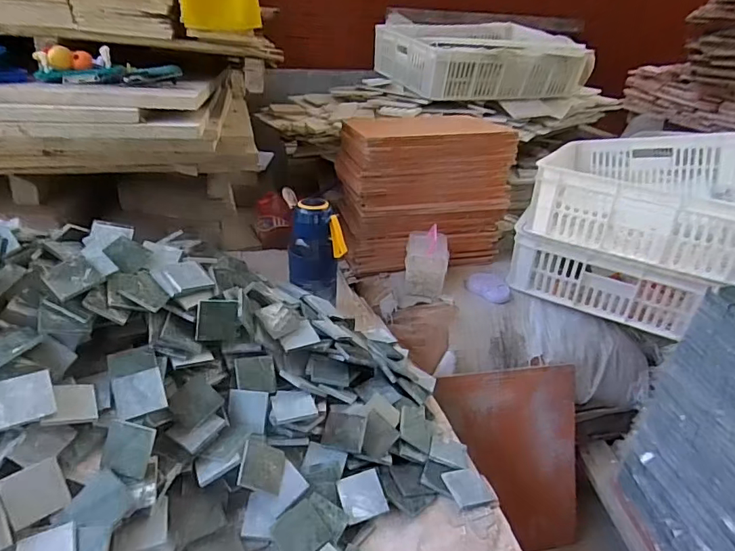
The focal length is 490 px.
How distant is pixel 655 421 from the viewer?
93.0 cm

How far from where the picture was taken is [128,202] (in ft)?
3.976

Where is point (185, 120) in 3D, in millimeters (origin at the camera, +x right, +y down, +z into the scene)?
(-303, -258, 811)

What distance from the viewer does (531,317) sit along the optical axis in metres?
1.068

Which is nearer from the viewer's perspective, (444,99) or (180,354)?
(180,354)

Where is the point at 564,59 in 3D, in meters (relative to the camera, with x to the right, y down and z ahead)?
(0.593, -0.649, 1.466)

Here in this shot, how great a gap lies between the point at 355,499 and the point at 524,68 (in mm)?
1323

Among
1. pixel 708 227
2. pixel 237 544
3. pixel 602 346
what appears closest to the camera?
pixel 237 544

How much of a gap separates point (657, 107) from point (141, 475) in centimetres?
224.6

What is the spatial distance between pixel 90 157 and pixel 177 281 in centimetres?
53.3

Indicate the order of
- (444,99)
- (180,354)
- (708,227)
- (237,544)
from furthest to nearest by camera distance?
(444,99), (708,227), (180,354), (237,544)

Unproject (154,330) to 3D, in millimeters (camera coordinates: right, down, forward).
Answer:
(-257, 66, 588)

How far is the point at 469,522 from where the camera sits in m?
0.566

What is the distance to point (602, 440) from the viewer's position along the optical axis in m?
1.156

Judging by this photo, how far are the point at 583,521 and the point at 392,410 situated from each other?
686 mm

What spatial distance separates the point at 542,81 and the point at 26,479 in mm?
1571

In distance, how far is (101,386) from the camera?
0.551 meters

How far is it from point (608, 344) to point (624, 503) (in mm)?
334

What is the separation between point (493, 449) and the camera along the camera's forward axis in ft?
3.266

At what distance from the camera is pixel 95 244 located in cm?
61.8

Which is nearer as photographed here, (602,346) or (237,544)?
(237,544)

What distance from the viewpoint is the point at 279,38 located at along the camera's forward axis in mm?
2266

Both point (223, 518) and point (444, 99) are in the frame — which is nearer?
point (223, 518)
